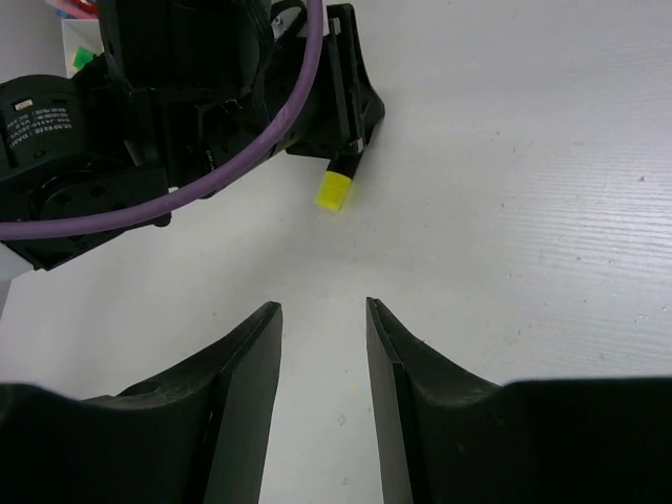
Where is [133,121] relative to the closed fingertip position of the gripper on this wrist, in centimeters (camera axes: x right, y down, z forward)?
(-8.9, -8.1, 4.1)

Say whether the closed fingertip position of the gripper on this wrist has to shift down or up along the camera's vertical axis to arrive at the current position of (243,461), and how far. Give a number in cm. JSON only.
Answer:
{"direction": "down", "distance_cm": 2.5}

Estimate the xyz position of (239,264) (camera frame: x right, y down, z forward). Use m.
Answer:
(-0.100, 0.009, 0.425)

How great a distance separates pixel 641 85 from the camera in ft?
0.906

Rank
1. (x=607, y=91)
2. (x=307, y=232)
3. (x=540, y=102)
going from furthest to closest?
(x=307, y=232) > (x=540, y=102) > (x=607, y=91)

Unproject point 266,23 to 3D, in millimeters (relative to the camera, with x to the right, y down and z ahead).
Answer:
(-31, -101, 180)

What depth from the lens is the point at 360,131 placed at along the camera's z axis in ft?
0.974

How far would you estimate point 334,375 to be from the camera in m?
0.349

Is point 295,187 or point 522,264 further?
point 295,187

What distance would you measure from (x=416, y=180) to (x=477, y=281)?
98 millimetres

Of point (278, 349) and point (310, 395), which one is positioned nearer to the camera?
point (278, 349)

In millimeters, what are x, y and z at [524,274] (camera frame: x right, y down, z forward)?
(131, 14, 290)

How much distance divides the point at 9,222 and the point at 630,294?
33.5 cm

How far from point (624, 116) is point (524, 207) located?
0.087 m

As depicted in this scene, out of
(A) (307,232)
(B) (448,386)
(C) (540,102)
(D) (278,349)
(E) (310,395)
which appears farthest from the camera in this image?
(A) (307,232)

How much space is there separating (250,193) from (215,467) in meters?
0.386

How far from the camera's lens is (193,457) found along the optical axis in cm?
6.1

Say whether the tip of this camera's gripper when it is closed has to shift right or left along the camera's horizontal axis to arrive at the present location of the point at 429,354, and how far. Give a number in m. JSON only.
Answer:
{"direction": "right", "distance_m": 0.026}

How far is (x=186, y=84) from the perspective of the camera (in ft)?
0.608

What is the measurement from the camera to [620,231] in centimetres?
26.7

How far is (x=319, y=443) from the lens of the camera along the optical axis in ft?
1.128

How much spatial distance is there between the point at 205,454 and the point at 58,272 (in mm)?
655

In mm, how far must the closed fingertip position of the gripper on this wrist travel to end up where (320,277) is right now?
225

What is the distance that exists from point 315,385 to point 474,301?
151 millimetres

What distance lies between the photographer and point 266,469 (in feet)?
1.195

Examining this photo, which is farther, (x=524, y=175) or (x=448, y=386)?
(x=524, y=175)

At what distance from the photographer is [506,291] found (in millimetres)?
294
